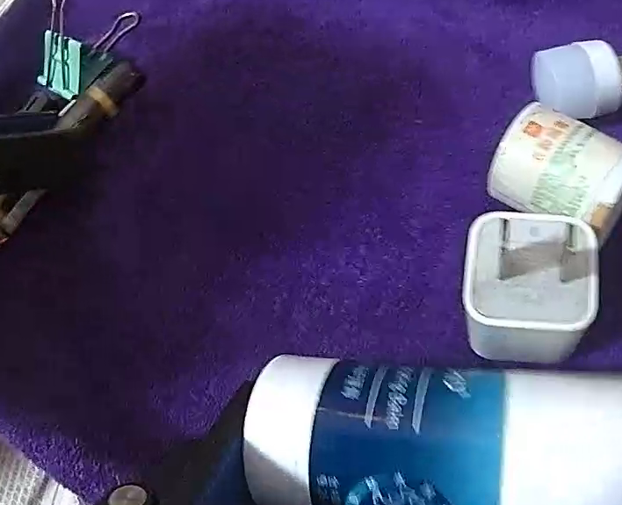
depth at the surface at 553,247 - 4.0 in.
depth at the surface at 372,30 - 7.3 in.
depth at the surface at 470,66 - 6.5 in.
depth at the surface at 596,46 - 5.1 in.
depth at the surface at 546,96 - 5.5 in.
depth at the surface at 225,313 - 6.0 in.
